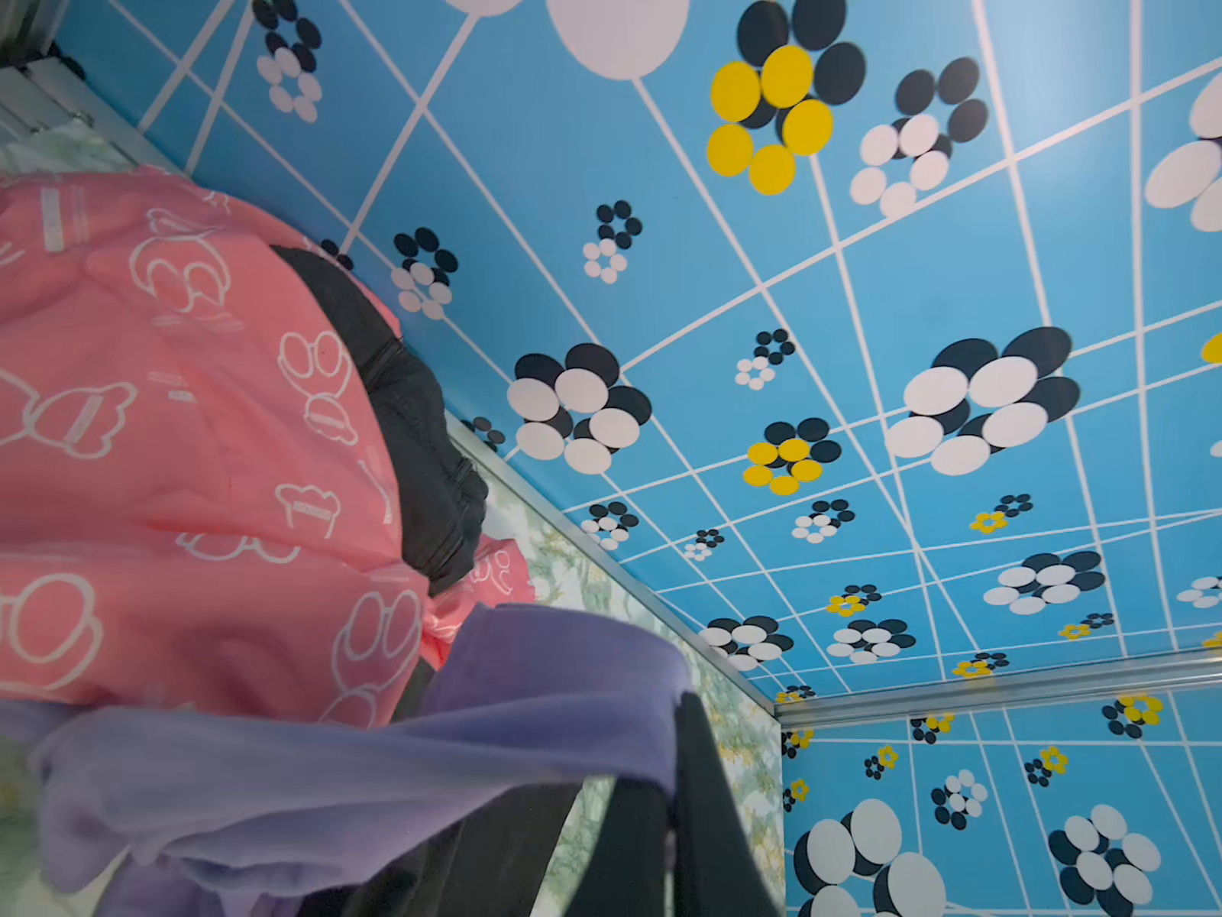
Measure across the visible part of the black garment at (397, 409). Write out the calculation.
Real size ≈ 26.4 cm
Opposite edges: (337, 265), (466, 573)
Size in the image = √((466 - 337)² + (573 - 265)²) = 334 px
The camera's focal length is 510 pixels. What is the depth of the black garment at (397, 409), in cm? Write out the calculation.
Distance = focal length · real size / size in the image = 510 · 26.4 / 334 = 40.3 cm
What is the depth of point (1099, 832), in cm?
67.5
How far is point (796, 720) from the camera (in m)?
0.95
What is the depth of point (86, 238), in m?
0.25
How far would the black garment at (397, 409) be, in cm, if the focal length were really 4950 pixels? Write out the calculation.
Distance = focal length · real size / size in the image = 4950 · 26.4 / 334 = 391.3 cm
